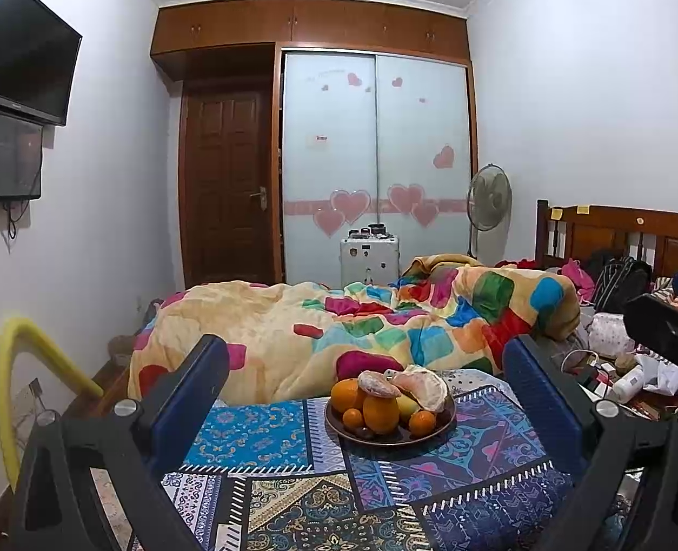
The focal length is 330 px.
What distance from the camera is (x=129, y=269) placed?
1.904 meters

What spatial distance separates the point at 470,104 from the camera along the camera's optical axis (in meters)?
2.223

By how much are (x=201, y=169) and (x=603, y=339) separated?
299.5 centimetres

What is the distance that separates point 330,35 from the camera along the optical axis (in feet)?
6.451

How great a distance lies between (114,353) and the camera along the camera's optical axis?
1.580 metres

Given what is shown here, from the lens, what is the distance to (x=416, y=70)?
2.130 metres

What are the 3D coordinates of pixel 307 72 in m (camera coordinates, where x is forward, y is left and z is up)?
(2.066, 0.251, 1.442)

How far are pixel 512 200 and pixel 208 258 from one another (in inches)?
98.47

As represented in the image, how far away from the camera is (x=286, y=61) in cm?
202.7

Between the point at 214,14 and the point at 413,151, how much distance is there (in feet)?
6.219

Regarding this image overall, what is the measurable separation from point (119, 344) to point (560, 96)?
2899 millimetres

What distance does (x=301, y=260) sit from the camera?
2.339m

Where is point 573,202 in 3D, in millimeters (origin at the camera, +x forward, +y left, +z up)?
(1406, -1236, 361)

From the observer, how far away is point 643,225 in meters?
0.964

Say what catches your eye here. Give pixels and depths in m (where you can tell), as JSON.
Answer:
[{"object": "dark round plate", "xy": [387, 438], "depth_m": 0.414}, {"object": "patterned blue cloth", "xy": [311, 500], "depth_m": 0.317}, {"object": "colourful quilt", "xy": [367, 327], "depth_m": 0.949}, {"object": "fan", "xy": [489, 197], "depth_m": 1.876}, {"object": "yellow tube", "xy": [4, 380]}]

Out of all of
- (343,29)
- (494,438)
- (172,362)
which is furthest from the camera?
(343,29)

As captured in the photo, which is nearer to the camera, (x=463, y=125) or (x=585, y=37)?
(x=585, y=37)

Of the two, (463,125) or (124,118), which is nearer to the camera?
(124,118)
